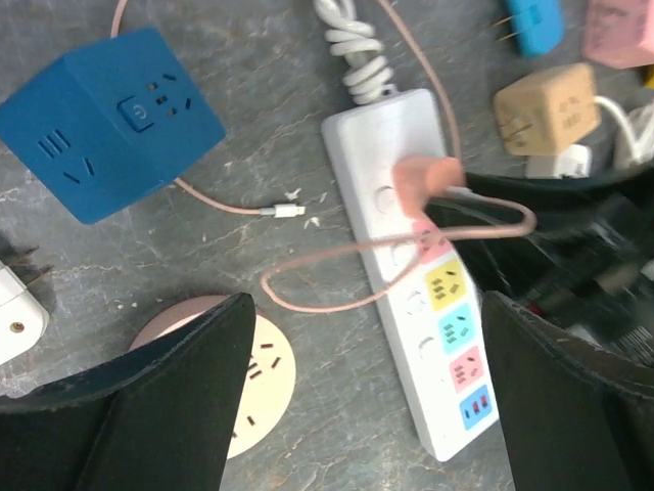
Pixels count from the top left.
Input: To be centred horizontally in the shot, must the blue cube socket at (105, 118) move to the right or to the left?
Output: right
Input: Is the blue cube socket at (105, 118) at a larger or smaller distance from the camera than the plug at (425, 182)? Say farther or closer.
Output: closer
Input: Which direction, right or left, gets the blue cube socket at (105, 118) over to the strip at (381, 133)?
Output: right
